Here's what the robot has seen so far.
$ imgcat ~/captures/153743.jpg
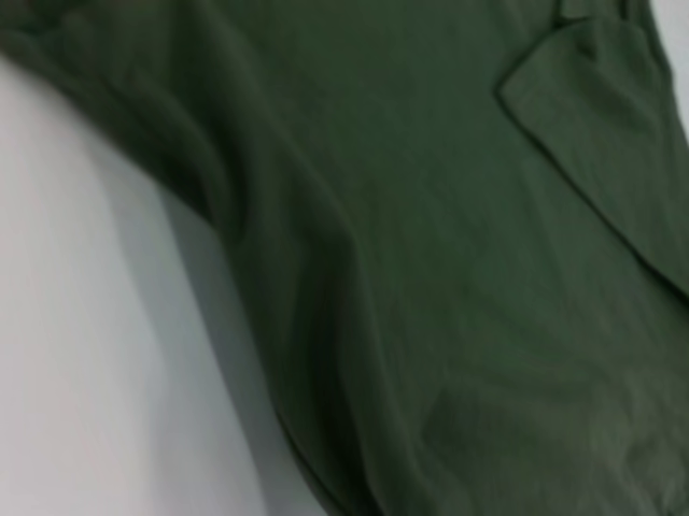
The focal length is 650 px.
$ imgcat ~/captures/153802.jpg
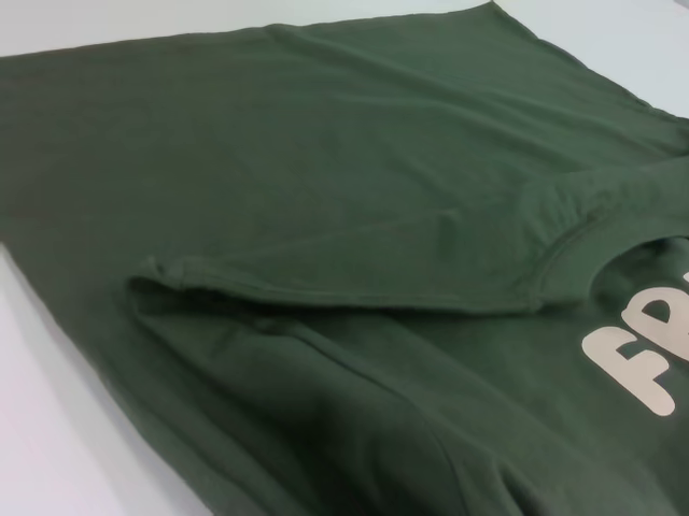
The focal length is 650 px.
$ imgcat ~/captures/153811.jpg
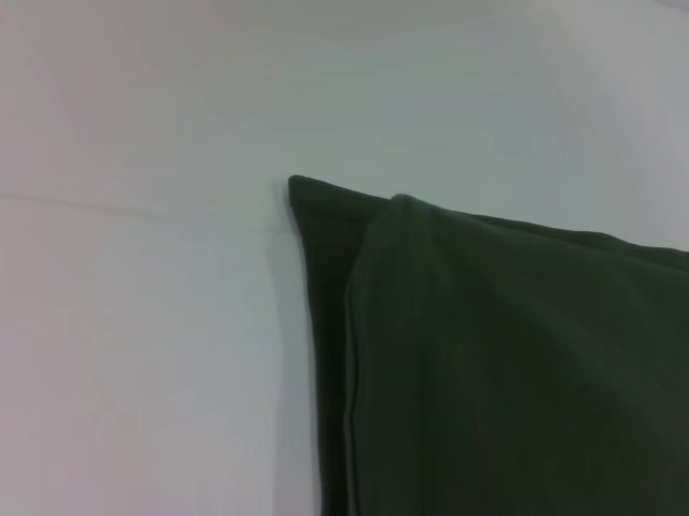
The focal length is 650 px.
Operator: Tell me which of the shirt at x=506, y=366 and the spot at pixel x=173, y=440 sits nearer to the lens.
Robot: the spot at pixel x=173, y=440
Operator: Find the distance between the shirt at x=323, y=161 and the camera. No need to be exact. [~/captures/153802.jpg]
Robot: 39 centimetres
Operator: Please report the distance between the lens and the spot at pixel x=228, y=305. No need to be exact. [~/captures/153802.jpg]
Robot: 28 centimetres
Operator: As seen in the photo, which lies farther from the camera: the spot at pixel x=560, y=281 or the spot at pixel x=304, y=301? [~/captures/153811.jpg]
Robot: the spot at pixel x=560, y=281
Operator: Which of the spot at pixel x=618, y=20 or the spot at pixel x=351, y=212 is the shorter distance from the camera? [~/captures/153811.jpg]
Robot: the spot at pixel x=351, y=212
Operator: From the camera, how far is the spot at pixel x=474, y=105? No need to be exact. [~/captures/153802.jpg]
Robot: 48 centimetres
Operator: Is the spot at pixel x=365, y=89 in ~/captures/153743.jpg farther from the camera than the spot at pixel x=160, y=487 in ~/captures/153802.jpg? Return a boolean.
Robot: true
